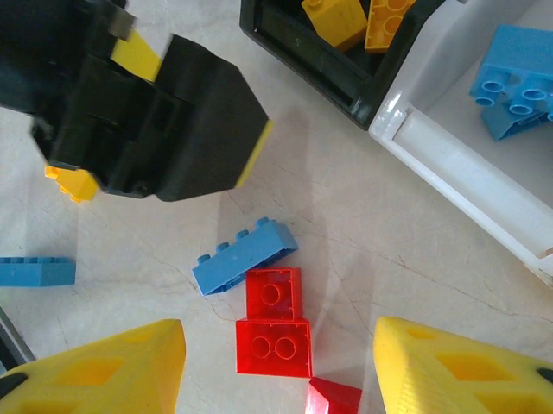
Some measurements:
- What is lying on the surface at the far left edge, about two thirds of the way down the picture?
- A blue toy brick
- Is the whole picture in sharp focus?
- No, the dark object at the upper left is blurry while the bricks in the middle are fairly clear.
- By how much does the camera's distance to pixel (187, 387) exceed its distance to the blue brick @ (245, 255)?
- 35mm
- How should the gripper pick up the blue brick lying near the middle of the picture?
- Line the fingers up with its two long sides and close gently, keeping clear of the bricks touching it.
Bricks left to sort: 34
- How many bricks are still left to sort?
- 34 bricks
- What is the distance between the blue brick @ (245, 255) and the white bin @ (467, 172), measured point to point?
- 129mm
